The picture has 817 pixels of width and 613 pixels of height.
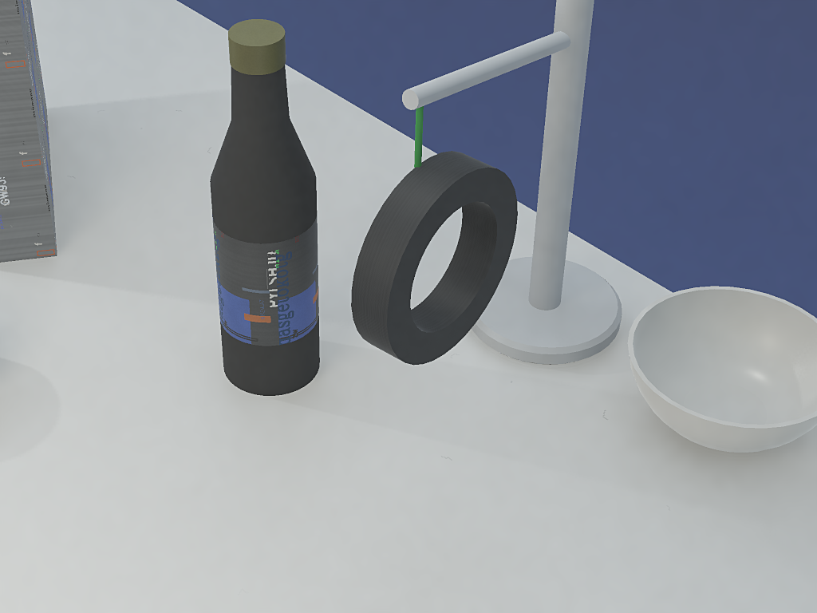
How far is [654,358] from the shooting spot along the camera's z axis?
909mm

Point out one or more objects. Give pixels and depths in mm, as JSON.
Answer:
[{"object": "bowl", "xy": [728, 366], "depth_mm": 925}]

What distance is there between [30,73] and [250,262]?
0.221 meters

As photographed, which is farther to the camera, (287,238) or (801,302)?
(801,302)

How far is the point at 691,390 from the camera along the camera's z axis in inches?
35.88

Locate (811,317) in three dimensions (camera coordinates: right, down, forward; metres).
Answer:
(0.243, 0.007, 0.898)

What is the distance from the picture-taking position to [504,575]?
798 mm

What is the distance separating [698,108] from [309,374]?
6.226 feet

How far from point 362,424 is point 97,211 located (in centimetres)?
28.9

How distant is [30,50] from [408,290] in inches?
14.81

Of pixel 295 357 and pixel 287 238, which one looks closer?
pixel 287 238

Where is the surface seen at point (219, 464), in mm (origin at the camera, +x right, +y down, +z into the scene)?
(-109, 91, 858)

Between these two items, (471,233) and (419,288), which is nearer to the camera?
(471,233)

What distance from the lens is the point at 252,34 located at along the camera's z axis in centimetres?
78.2

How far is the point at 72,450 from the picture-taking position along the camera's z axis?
0.864 metres

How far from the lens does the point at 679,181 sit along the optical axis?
97.98 inches

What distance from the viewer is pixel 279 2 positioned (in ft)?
9.694

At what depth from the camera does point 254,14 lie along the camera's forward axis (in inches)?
114.70
